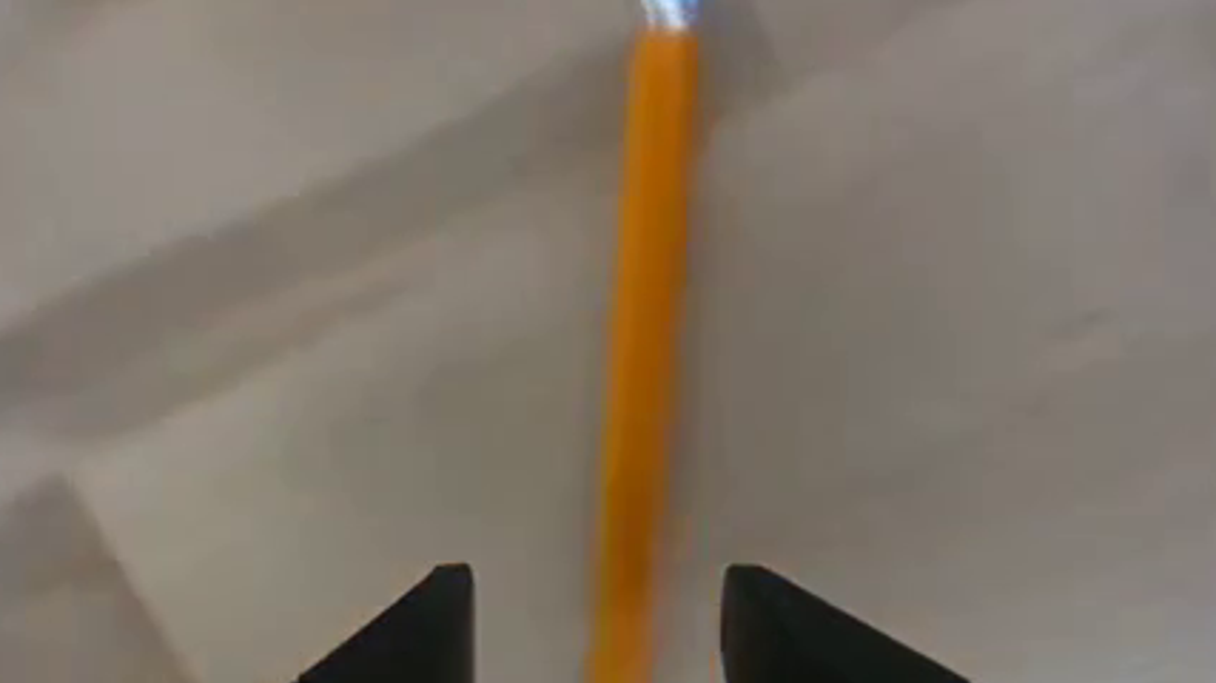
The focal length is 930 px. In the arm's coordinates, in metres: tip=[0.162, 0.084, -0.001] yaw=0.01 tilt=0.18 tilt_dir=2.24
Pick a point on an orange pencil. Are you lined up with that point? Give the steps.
Orange pencil: at (630, 465)
Spot straight below the gripper: (577, 574)
Error right in the picture ≈ 0.006 m
Error up in the picture ≈ 0.015 m
Picture right, in the arm's axes = (cos(yaw), sin(yaw)) = (cos(0.01), sin(0.01)) = (1.000, 0.010)
Picture up, in the arm's axes = (-sin(yaw), cos(yaw)) = (-0.010, 1.000)
Move = error right · picture right + error up · picture up = 0.006 · (1.000, 0.010) + 0.015 · (-0.010, 1.000) = (0.006, 0.015) m
New position = tip + move = (0.162, 0.084) + (0.006, 0.015) = (0.168, 0.099) m
Length of the move = √(0.006² + 0.015²) = 0.016 m
Lined up (within 0.02 m)? 0.016 < 0.02, so yes
